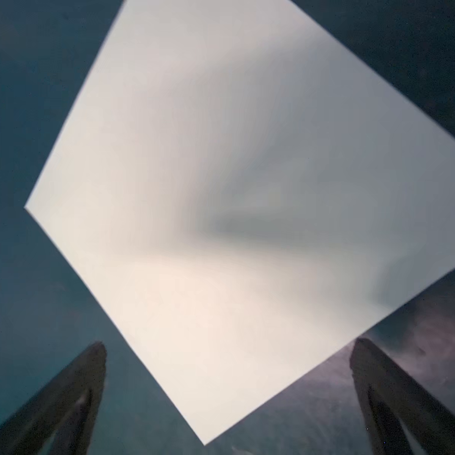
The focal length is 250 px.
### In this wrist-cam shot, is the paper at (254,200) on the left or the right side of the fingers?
right

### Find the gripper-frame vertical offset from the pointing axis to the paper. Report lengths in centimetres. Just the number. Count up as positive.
3.5

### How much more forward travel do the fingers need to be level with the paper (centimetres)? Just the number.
5.5

